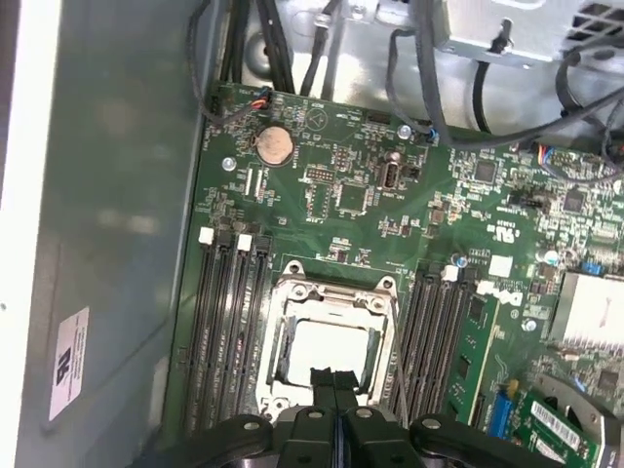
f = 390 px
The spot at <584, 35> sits 9 inches from the camera.
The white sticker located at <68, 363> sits 5 inches from the camera.
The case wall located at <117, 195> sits 5 inches from the camera.
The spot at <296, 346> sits 9 inches from the camera.
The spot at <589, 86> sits 9 inches from the camera.
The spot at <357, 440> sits 4 inches from the camera.
